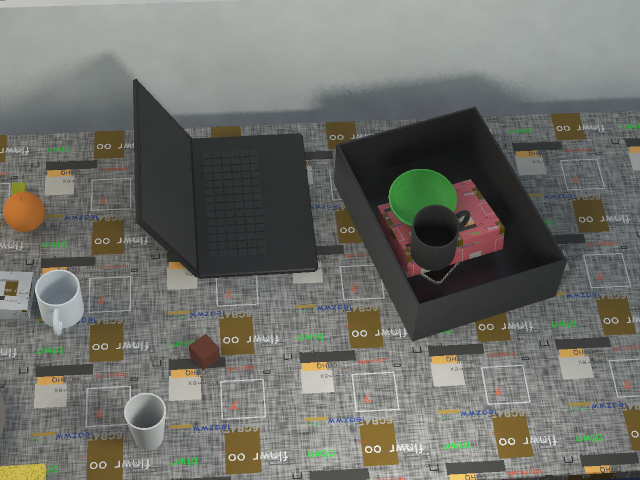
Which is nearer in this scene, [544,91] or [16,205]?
[16,205]

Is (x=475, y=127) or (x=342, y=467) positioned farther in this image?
(x=475, y=127)

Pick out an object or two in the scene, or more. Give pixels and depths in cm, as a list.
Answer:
- cup (146, 420): 231.4 cm
- bowl (420, 193): 254.9 cm

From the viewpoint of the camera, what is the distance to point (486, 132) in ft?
8.574

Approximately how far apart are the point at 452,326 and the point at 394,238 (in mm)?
200

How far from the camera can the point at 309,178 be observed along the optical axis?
2671 millimetres

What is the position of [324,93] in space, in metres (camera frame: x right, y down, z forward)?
(0.009, -0.309, 2.783)

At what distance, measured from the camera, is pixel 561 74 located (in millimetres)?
2796

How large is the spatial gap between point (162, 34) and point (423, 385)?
0.861m

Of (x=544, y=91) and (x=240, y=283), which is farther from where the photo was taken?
(x=544, y=91)

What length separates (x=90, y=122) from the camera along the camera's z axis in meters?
2.797

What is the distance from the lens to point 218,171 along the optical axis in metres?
2.656

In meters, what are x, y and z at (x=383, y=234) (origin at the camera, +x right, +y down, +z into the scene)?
(0.118, -0.010, 2.446)

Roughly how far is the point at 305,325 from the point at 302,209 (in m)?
0.263

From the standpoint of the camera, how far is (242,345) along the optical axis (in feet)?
7.987

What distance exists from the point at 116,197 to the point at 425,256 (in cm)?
65.2

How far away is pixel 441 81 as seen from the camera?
2783 mm

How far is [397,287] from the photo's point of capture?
2445 mm
